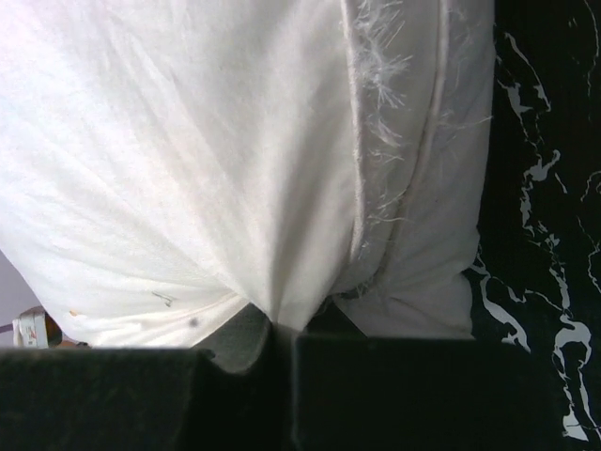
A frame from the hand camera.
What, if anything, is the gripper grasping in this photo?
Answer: White fabric with a frayed seam
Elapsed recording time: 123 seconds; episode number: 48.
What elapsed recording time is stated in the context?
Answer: The stated elapsed recording time is 123 seconds.
Which is farther from the spot the photo was taken from, the spot at pixel <272, 277> or the spot at pixel <110, 374>?
Answer: the spot at pixel <272, 277>
Estimate how far from the lens the spot at pixel <236, 424> is.
Answer: about 5.5 centimetres
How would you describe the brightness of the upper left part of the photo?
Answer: Very bright, nearly overexposed
Which is the far one, the spot at pixel <595, 188> or the spot at pixel <448, 345>?
Answer: the spot at pixel <595, 188>
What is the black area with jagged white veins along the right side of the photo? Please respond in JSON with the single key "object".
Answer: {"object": "marble-patterned surface"}
